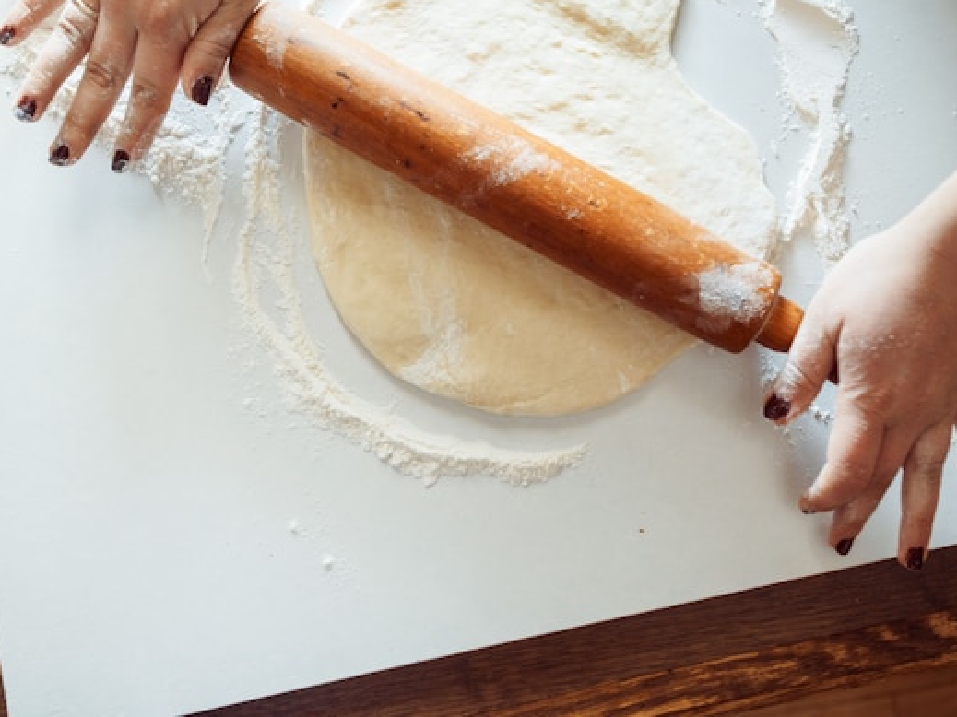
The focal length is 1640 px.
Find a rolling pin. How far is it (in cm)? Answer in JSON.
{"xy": [513, 179], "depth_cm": 77.3}
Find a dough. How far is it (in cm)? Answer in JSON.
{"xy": [563, 82], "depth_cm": 83.3}
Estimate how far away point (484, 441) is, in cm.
84.1
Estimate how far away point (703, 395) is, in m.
0.847
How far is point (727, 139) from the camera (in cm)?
84.3
